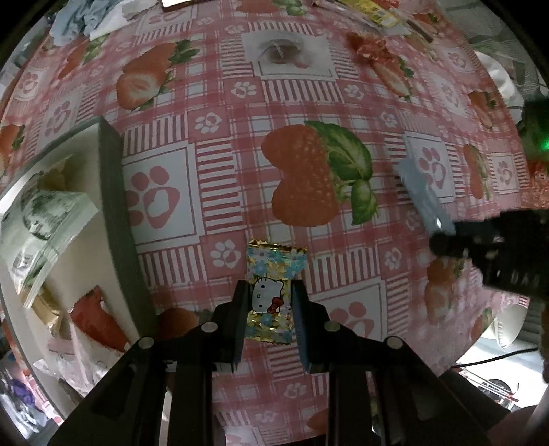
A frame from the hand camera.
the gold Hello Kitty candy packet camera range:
126 mm
